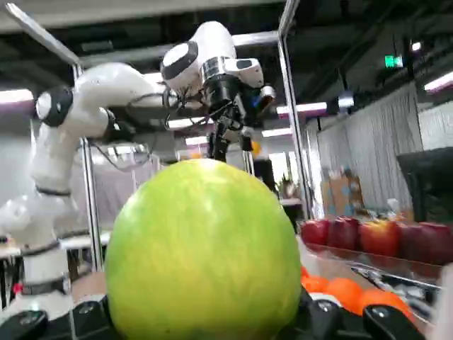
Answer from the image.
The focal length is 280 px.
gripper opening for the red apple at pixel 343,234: 0.060 meters
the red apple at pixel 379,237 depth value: 0.467 meters
